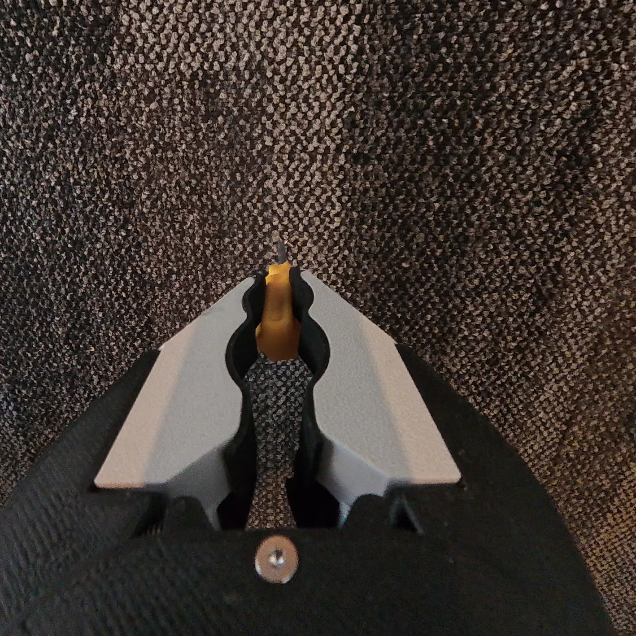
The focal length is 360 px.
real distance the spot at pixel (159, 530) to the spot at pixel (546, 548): 6 centimeters
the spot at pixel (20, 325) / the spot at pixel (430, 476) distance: 36 centimeters
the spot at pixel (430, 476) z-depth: 7 centimeters
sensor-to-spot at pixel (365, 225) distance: 27 centimeters
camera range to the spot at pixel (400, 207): 26 centimeters
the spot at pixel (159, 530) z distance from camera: 6 centimeters
